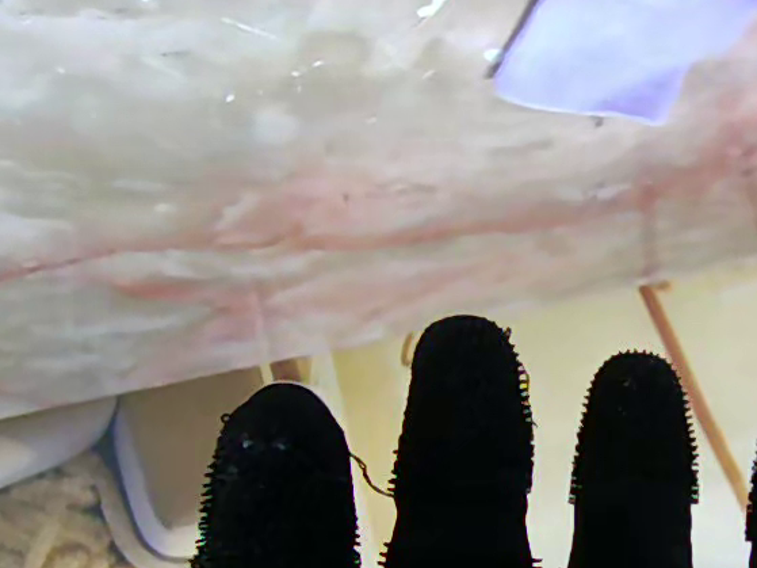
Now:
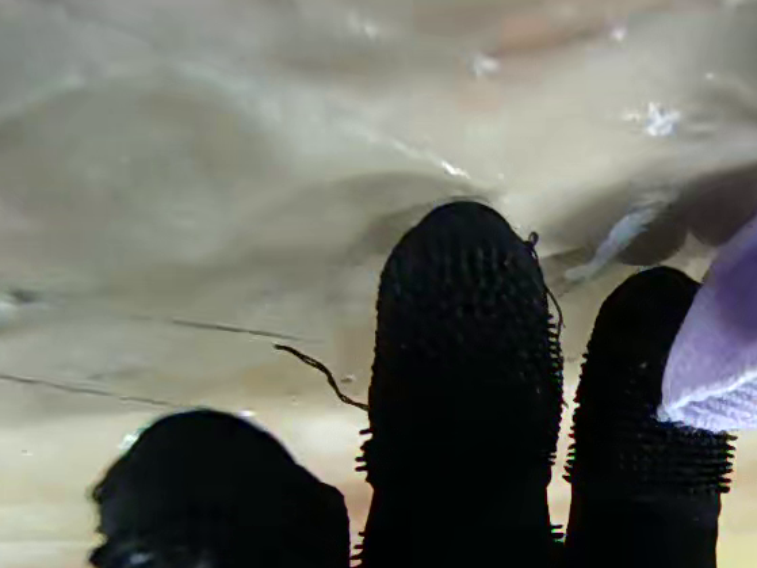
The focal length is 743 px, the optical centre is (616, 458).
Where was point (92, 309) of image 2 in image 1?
[189, 8]
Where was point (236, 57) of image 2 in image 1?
out of view
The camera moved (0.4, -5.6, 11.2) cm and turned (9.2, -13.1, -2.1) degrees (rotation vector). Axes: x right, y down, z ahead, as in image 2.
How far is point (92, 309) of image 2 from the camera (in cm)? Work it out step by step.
Match in image 1: (189, 8)
Lens distortion: small
Corrected for the turn = (189, 8) rotated by (-9.2, 13.1, 2.1) degrees = (426, 179)
Parallax in x = 426 - 92 = 334 px
Pixels from centre = 426 - 616 = -190 px
Depth = (focal length · move right - pixels from centre · move ahead) / parallax = (743 · 0.4 - (-190) · 11.2) / 334 = (297.2 - (-2128)) / 334 = 2425.2 / 334 = 7.3 cm
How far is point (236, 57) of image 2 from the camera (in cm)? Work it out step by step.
Match in image 1: out of view, so can't triangulate
Depth by eye ≈ 4.9 cm
